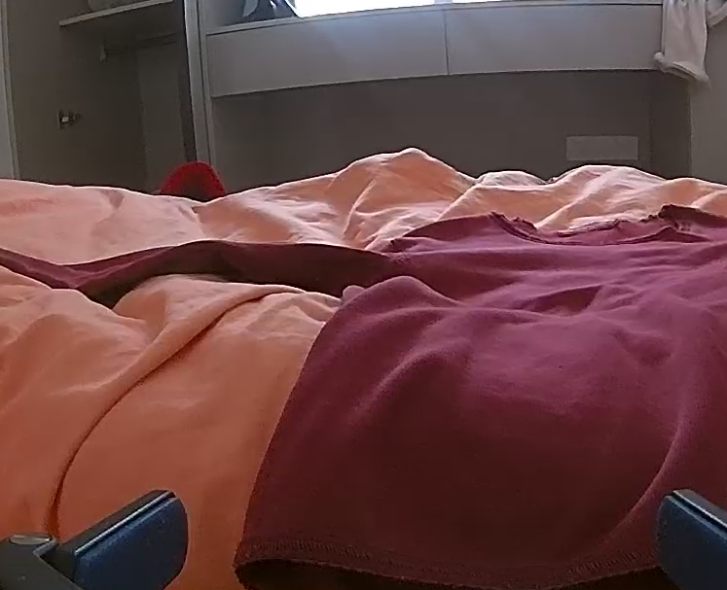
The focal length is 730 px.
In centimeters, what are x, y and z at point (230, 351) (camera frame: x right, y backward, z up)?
(-6.0, -32.3, -2.5)

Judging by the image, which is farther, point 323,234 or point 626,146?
point 626,146

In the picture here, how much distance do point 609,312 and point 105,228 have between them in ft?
1.953

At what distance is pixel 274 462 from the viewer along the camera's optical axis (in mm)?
257

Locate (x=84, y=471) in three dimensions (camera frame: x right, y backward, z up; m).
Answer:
(-0.122, -0.295, -0.075)

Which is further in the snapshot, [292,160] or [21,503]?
[292,160]

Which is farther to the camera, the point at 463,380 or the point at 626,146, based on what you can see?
the point at 626,146

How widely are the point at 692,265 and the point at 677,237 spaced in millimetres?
88

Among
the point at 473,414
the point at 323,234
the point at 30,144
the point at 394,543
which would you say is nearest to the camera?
the point at 394,543

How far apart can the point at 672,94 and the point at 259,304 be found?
1.890 m

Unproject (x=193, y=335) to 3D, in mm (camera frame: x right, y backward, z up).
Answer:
(-82, -344, -19)

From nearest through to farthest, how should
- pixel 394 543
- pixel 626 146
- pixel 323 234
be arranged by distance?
pixel 394 543 < pixel 323 234 < pixel 626 146

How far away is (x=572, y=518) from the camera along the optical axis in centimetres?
22.6

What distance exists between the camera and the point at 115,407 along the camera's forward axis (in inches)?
12.23

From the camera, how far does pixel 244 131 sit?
217.0 cm

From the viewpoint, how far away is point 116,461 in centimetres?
29.3

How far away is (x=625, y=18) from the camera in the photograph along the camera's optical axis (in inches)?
67.80

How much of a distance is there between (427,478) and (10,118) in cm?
196.1

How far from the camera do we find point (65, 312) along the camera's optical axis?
37.3 centimetres

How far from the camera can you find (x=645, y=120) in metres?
2.225

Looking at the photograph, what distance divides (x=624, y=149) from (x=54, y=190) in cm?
190.2

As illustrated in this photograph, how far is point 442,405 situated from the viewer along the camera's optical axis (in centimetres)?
26.3

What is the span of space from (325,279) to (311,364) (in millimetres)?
215
